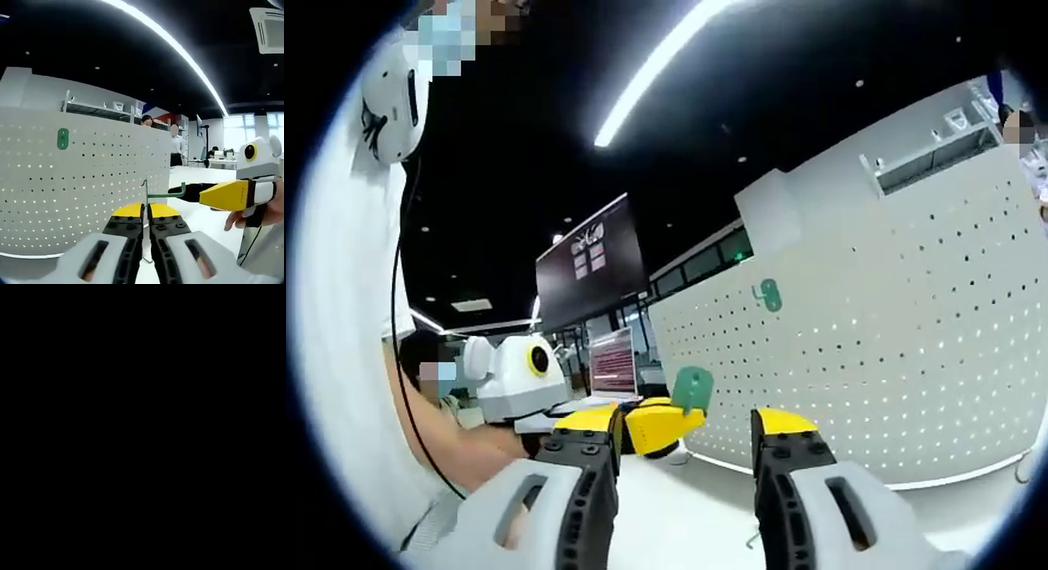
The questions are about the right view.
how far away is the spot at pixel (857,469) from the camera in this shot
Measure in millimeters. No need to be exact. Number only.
44
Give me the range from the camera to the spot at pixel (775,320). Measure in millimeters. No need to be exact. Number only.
323
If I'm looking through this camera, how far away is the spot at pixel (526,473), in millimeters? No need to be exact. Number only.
49
